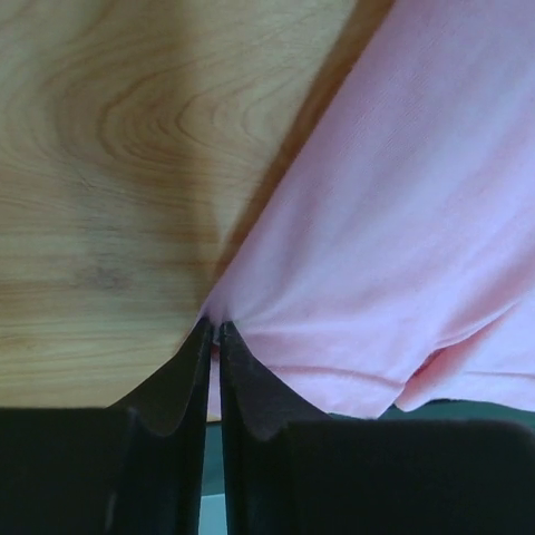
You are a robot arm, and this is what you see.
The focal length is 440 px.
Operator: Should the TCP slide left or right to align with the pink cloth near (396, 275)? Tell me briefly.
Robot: Right for the pink cloth.
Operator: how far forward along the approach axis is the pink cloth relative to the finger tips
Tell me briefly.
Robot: About 0.6 cm along the axis.
